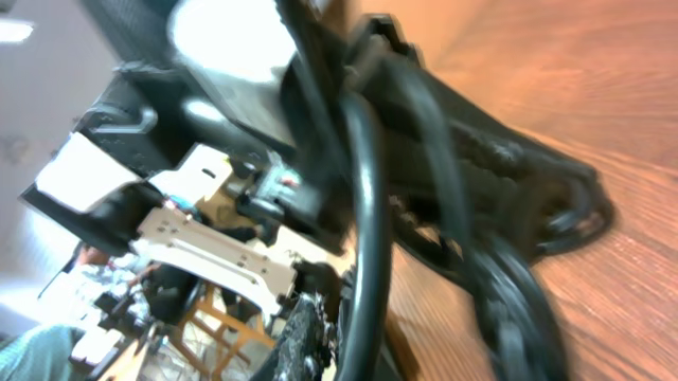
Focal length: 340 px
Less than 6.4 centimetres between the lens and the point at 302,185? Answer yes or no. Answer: no
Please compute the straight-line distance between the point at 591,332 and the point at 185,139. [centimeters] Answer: 38.1
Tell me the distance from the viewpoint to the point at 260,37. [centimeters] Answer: 7.3
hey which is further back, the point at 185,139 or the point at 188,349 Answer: point at 188,349
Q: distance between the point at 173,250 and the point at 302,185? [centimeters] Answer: 34.6
